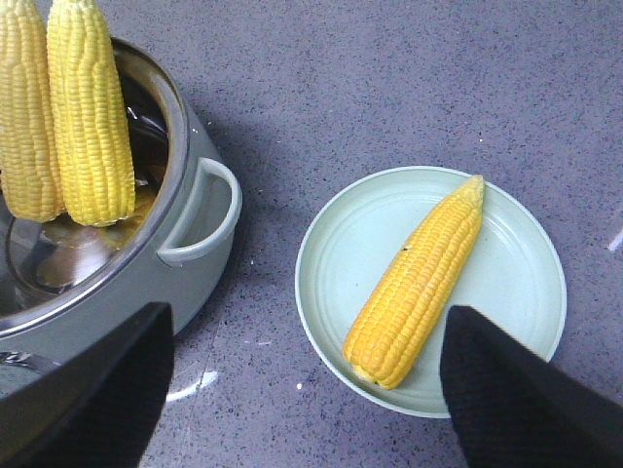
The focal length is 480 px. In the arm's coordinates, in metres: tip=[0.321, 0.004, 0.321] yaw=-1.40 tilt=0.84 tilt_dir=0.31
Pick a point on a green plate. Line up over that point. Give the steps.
Green plate: pixel (511, 280)
Going straight down, the gripper lands at: (357, 417)
Error right in the picture ≈ 0.120 m
Error up in the picture ≈ 0.097 m
Picture right, in the arm's axes = (cos(yaw), sin(yaw)) = (cos(-1.40), sin(-1.40)) = (0.170, -0.985)
Picture up, in the arm's axes = (-sin(yaw), cos(yaw)) = (0.985, 0.170)
Move = error right × picture right + error up × picture up = 0.120 × (0.170, -0.985) + 0.097 × (0.985, 0.170) = (0.116, -0.102) m
New position = tip + move = (0.321, 0.004) + (0.116, -0.102) = (0.437, -0.098) m
Distance to move = √(0.116² + (-0.102)²) = 0.154 m
Already lined up (within 0.02 m)? 0.154 ≥ 0.02, so no
